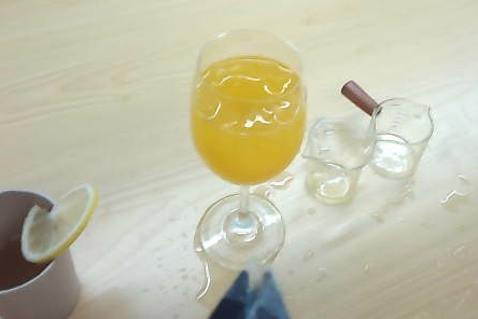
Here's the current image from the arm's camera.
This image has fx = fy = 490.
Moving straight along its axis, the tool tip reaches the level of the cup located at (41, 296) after 15.0 cm.
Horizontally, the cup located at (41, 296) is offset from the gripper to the left.
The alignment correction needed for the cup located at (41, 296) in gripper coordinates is 16.1 cm left and 19.0 cm down.
